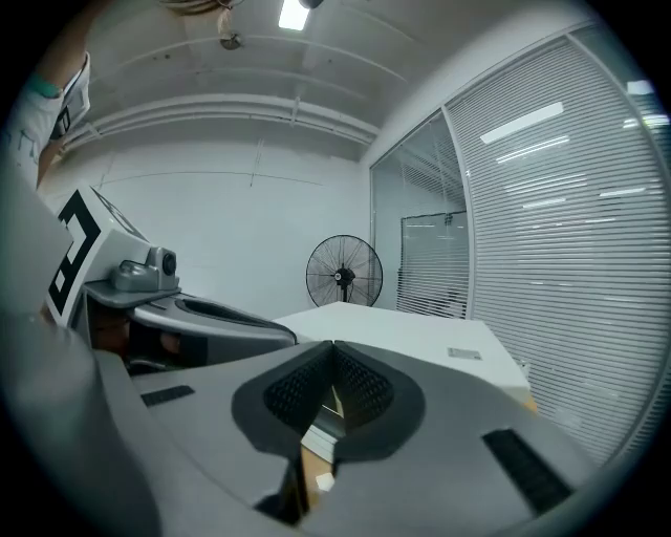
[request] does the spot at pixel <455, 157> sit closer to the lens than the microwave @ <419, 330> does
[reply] no
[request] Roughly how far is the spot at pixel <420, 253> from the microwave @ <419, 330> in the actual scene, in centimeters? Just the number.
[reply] 98.7
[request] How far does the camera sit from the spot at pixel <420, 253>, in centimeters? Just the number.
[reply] 112.5
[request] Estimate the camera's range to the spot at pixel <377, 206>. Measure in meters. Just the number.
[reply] 1.651
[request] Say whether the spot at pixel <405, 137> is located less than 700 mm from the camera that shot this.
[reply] no
